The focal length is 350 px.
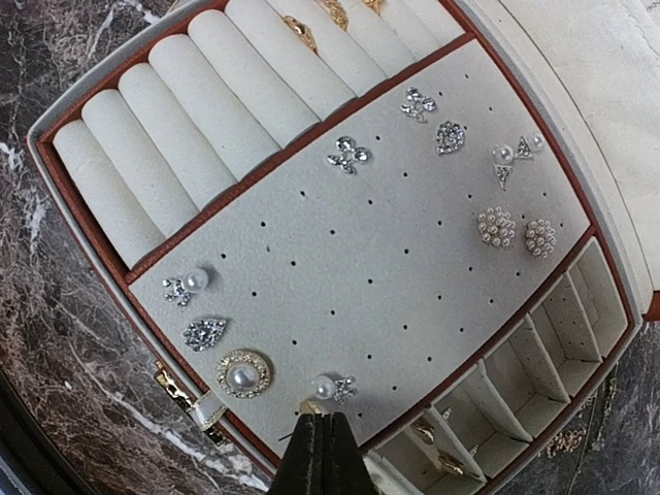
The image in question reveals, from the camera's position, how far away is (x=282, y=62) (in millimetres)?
101

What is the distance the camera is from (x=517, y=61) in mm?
110

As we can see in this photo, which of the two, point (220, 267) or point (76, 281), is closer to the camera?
point (220, 267)

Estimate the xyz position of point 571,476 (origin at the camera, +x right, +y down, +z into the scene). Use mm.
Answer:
(201, 182, 191)

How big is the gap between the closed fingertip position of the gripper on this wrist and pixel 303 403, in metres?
0.01

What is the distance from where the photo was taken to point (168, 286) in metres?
0.09

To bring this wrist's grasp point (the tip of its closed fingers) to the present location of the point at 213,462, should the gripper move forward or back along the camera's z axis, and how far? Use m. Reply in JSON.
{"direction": "forward", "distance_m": 0.066}

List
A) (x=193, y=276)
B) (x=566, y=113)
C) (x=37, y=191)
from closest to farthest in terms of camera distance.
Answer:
(x=193, y=276), (x=566, y=113), (x=37, y=191)

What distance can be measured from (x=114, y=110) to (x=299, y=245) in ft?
0.24

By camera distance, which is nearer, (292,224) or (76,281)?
(292,224)

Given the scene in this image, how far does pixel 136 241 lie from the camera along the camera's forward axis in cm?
9.7

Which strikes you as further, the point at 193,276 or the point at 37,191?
the point at 37,191

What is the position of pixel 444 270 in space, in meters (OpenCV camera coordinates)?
(0.039, 0.007, 0.107)

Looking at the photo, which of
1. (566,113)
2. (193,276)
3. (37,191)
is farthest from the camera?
(37,191)

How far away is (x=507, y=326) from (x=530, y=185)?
5.1 cm

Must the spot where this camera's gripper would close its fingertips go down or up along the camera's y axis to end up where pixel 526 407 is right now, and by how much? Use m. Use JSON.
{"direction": "down", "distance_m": 0.021}

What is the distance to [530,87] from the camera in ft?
0.36

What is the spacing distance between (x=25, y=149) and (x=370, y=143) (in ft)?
0.61

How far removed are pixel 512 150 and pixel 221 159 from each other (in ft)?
0.32

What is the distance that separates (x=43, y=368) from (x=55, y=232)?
0.252ft

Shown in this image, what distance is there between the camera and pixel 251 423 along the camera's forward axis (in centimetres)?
9.8

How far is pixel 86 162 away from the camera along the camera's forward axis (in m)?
0.10

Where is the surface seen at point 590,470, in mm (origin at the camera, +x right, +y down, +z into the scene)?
(226, 186, 194)

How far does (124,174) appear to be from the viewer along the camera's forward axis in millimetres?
97

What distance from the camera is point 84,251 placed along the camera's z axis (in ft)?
0.30

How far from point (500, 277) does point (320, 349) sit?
0.213 feet

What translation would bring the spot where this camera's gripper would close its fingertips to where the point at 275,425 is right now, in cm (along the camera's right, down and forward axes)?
(-1.4, 0.3, 0.6)
